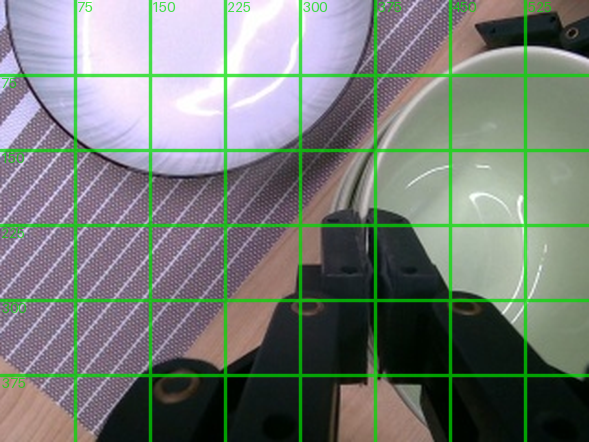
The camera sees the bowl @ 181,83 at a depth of 22.3 centimetres.
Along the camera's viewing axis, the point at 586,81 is 12.0 centimetres out.
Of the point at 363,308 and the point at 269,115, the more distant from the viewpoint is the point at 269,115.
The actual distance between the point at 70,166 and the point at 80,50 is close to 6.3 centimetres.
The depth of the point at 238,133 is 21.6 centimetres.
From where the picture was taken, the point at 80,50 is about 22.1 centimetres away.
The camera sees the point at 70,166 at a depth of 23.4 centimetres.
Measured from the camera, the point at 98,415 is 23.3 centimetres away.
